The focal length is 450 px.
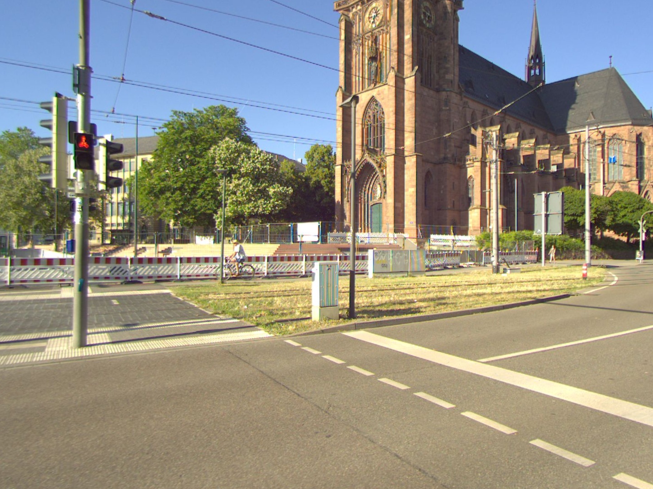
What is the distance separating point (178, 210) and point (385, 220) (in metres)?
24.9

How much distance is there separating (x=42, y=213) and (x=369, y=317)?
222 feet

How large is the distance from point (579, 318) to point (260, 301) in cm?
810

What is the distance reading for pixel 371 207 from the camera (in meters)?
57.9

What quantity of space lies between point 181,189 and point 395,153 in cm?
2619

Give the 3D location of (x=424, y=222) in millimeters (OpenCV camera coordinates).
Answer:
(12367, -2619, 55956)

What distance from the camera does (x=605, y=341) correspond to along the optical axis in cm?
726

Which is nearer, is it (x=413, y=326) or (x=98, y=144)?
(x=98, y=144)

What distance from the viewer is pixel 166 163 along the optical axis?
180ft

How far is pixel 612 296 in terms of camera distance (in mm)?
13737

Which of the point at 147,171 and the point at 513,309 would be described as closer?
the point at 513,309

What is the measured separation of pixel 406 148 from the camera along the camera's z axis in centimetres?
5188

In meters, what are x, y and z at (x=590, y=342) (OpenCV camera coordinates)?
(4.21, 1.51, 7.03)

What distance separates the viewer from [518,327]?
8449mm

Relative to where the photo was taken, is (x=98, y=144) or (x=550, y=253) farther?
(x=550, y=253)

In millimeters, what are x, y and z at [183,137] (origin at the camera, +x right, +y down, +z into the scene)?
(-18215, -13260, 57799)

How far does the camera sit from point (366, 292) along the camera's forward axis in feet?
50.3

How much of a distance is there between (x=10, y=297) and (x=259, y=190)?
128 feet

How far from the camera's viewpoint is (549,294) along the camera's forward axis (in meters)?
13.9

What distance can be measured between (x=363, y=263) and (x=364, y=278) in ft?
16.1

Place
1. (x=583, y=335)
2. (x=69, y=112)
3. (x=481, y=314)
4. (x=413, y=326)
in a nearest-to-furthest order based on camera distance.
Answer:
(x=69, y=112)
(x=583, y=335)
(x=413, y=326)
(x=481, y=314)

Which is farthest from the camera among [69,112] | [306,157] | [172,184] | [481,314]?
[306,157]

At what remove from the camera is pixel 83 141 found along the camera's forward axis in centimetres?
682
